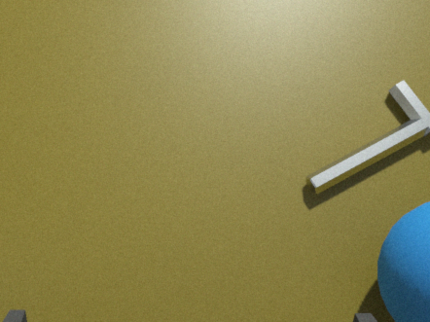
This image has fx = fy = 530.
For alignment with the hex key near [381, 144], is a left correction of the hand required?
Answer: No
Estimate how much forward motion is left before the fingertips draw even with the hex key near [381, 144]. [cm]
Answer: 6.1 cm along the approach axis.
